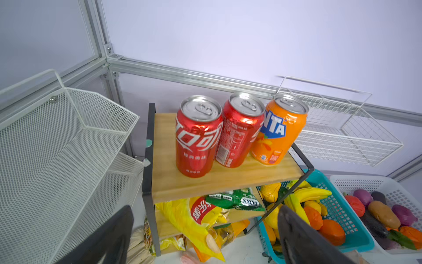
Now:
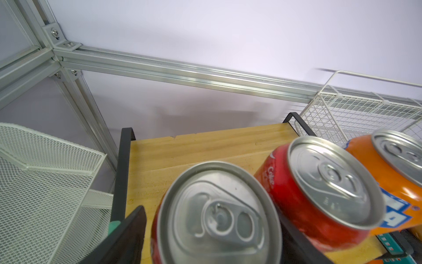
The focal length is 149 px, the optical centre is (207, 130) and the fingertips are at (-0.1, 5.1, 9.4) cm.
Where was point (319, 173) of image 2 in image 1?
[241, 103]
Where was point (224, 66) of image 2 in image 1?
[214, 72]
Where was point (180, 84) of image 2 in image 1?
[183, 84]
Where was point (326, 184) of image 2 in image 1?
[243, 106]
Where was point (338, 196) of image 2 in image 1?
[247, 109]
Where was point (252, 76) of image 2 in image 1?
[232, 80]
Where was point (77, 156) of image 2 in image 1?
[120, 117]
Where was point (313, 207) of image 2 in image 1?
[237, 111]
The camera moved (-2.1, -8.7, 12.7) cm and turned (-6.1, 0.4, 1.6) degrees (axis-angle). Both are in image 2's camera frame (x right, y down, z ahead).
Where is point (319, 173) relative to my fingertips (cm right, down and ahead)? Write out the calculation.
Match in image 1: (241, 103)
Lens distortion: small, but non-square pixels can throw off triangulation
Depth ≈ 8.8 cm
Right of the camera = (x - centre x) * depth / focal length = (319 - 207) * 8.8 / 149 = 6.6 cm
Down from the camera = (y - centre y) * depth / focal length = (173 - 130) * 8.8 / 149 = 2.5 cm
Offset = (right, down, depth) - fingertips = (6.6, 2.5, 8.8) - (-0.1, 5.1, 9.4) = (6.7, -2.6, -0.6) cm
Between the fingers? no
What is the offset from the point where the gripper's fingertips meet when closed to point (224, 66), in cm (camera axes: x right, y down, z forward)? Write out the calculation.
Match in image 1: (214, 72)
Lens distortion: small
With the camera's turn undone = (214, 72) rotated by (6.1, -0.4, -1.6) degrees = (211, 53)
Shift in x = 211 - 224 = -13 px
Pixels from centre = 211 - 207 = 4 px
Depth = (focal length * move right - pixels from centre * move ahead) / shift = (149 * (-2.1) - 4 * 12.7) / (-13) = (-312.9 - 50.8) / (-13) = -363.7 / (-13) = 28.0 cm
Right of the camera ≈ 3.3 cm
Down from the camera ≈ -11.3 cm
Offset = (right, down, depth) - fingertips = (3.3, -11.3, 28.0) - (-0.1, 5.1, 9.4) = (3.4, -16.4, 18.6) cm
Between the fingers? no
